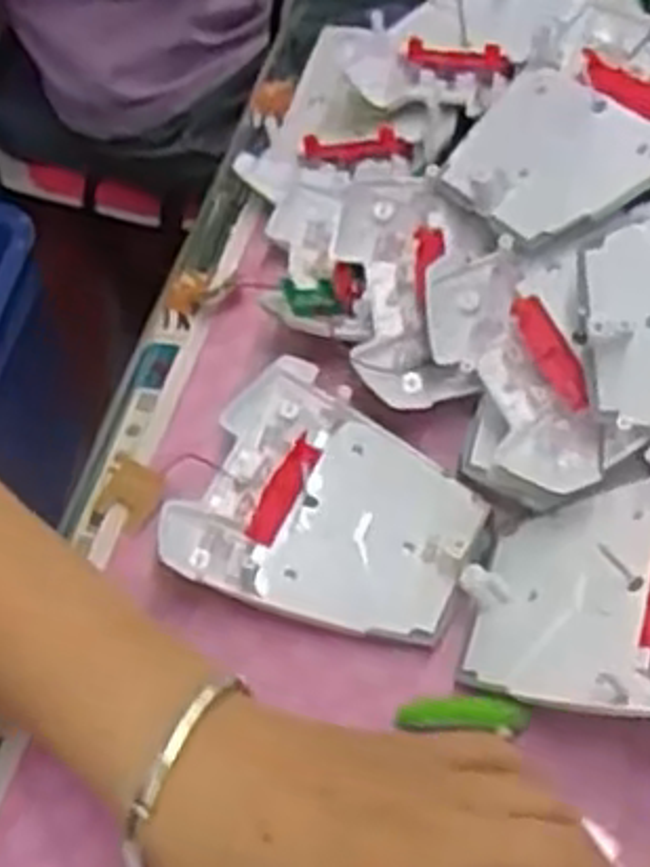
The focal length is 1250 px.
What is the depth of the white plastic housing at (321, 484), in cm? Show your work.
Opposite edges: (166, 500), (443, 619)
Real size ≈ 11.4 cm
Size in the image = √((443 - 166)² + (619 - 500)²) = 301 px
Distance = focal length · real size / size in the image = 1250 · 11.4 / 301 = 47.3 cm
